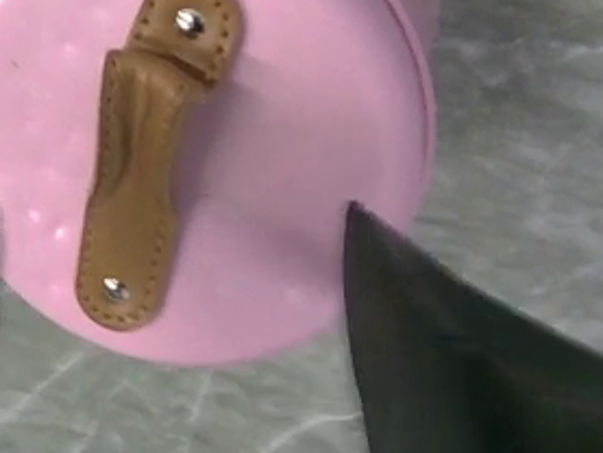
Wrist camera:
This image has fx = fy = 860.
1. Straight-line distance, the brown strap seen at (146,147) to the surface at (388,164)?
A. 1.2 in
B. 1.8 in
B
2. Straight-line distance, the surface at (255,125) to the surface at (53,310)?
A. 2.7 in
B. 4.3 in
A
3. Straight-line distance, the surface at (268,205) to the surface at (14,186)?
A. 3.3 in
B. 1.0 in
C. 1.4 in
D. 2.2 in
D
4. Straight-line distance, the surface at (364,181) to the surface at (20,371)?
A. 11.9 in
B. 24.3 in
A
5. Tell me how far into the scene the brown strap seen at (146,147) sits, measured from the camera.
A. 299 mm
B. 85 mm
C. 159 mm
C
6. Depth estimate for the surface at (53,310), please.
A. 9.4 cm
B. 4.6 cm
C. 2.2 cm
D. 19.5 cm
D
